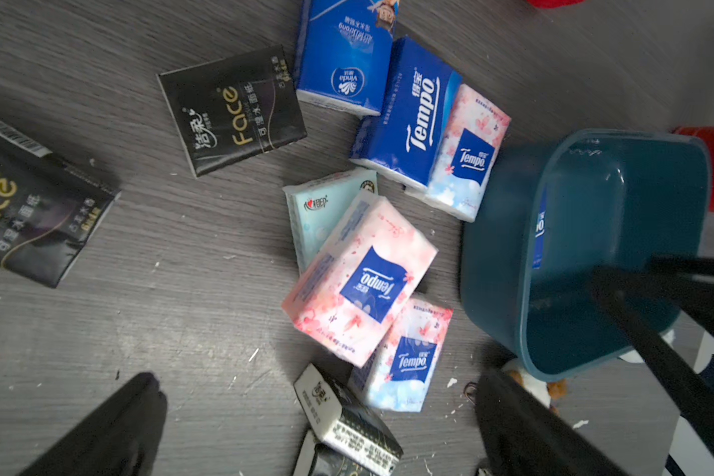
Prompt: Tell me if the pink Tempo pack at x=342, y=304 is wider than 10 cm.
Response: no

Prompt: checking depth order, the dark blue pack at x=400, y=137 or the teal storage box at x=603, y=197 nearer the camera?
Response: the dark blue pack

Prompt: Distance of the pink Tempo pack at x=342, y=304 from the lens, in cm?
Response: ~16.3 cm

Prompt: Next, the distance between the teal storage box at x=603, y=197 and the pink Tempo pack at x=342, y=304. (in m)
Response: ~0.325 m

